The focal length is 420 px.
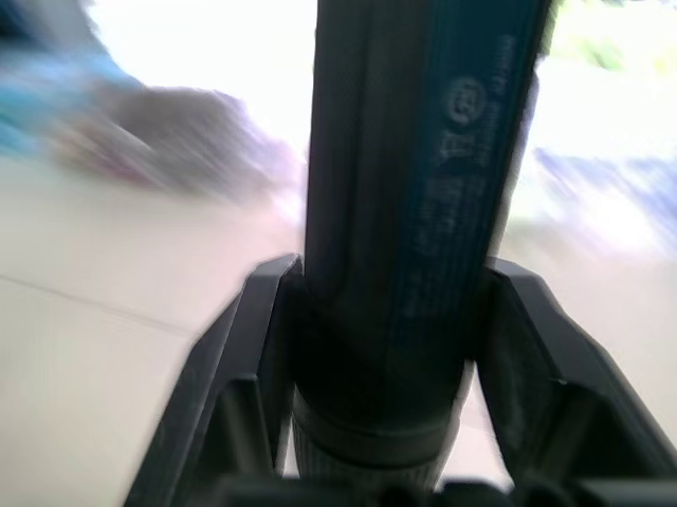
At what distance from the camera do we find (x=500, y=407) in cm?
7.2

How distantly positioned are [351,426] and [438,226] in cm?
4.2

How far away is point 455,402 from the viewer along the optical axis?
82 millimetres

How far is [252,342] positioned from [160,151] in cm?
42.4

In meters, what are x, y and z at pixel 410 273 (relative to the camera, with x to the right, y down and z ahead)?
(0.011, 0.003, 0.063)

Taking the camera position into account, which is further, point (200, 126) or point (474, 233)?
point (200, 126)

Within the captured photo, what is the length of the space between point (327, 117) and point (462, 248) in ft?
0.09

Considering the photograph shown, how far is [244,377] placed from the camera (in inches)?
2.23

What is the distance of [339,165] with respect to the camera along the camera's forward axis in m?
0.06

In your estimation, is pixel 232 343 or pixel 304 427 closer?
pixel 232 343

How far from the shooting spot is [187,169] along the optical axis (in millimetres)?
422

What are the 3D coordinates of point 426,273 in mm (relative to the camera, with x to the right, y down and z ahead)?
(13, 3, 63)

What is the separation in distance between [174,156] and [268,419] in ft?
1.36

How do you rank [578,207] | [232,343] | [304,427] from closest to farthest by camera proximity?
[232,343] → [304,427] → [578,207]

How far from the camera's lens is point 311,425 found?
3.23 inches

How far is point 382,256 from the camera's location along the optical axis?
62mm

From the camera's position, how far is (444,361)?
73mm

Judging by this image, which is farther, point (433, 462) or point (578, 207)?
point (578, 207)

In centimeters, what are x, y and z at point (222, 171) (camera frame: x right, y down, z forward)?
(-11.8, -8.0, 42.1)

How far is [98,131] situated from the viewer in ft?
1.50

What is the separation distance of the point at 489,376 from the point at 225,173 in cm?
38.7

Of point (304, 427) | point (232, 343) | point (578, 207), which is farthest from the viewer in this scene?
point (578, 207)
